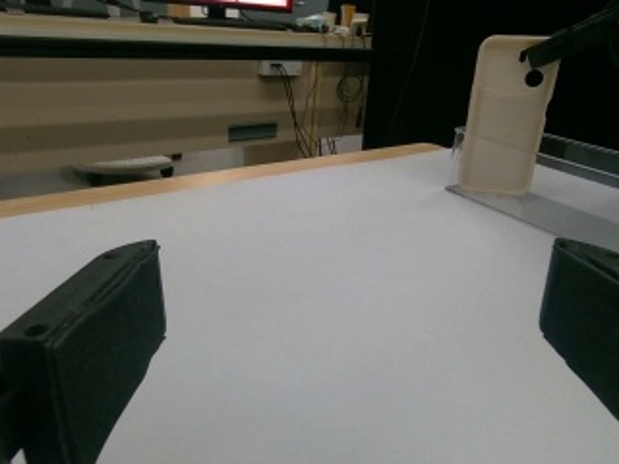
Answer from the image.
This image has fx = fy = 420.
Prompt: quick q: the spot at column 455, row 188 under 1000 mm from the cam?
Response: yes

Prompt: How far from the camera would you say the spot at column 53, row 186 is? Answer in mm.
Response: Around 1873 mm.

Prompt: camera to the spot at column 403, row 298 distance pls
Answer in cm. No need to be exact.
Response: I'd estimate 30 cm.

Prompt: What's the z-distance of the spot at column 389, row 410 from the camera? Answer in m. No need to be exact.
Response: Looks like 0.21 m.

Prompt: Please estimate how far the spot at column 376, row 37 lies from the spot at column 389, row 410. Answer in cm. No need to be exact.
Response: About 155 cm.

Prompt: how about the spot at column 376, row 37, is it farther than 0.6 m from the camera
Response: yes

